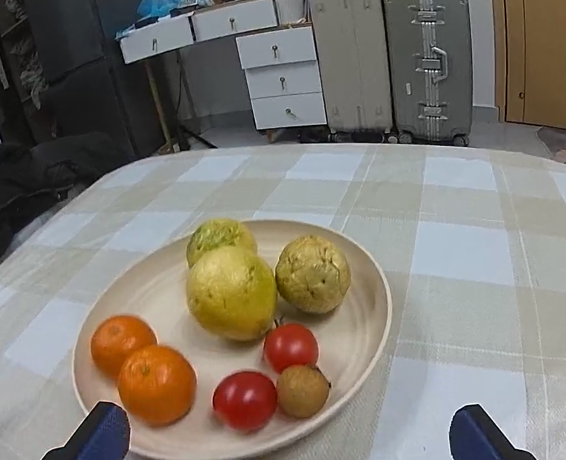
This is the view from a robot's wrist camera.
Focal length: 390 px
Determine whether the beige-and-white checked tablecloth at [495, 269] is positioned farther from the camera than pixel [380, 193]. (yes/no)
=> No
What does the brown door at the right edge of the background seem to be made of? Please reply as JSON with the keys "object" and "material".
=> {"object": "brown door", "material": "wood"}
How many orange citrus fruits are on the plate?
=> There are two orange citrus fruits on the plate.
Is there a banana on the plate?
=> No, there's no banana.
